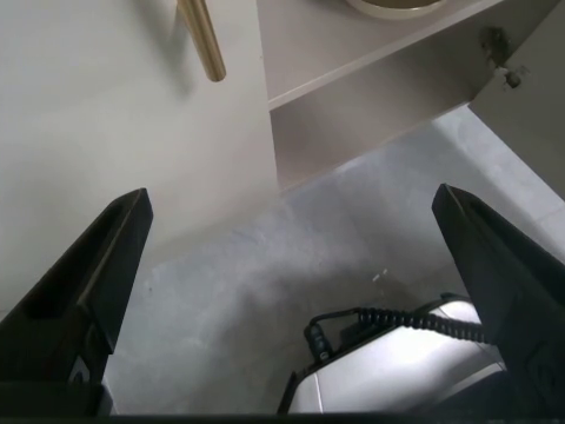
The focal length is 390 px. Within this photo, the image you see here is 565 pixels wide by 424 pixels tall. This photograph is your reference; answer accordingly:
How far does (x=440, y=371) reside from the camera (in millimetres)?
467

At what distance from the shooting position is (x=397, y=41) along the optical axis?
375mm

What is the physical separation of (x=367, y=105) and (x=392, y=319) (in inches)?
13.97

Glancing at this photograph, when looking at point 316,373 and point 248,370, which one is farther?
point 248,370

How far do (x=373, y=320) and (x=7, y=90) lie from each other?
43.9 centimetres

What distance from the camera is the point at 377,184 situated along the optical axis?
29.24 inches

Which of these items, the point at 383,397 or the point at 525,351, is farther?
the point at 383,397

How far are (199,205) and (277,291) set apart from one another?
325 mm

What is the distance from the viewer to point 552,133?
0.555 m

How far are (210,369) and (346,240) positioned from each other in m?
0.335

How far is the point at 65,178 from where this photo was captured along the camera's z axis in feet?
0.800

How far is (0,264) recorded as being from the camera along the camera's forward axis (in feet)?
1.023

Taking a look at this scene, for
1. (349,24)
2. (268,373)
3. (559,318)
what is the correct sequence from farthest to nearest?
1. (268,373)
2. (349,24)
3. (559,318)

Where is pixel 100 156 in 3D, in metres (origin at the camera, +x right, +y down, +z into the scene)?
(-0.117, -0.036, 0.242)

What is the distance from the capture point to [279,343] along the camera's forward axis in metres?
0.676

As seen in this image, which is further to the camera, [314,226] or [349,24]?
[314,226]

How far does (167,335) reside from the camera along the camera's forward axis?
67.8 centimetres

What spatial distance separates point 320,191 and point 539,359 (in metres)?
0.656

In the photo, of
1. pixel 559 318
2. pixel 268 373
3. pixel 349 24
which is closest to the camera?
pixel 559 318

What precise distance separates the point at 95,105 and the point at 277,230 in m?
0.539

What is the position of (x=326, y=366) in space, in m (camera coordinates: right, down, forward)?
(0.053, 0.188, 0.467)

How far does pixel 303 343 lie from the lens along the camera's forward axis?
676 mm

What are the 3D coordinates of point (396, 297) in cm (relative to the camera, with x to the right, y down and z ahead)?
(20.2, 15.3, 69.3)
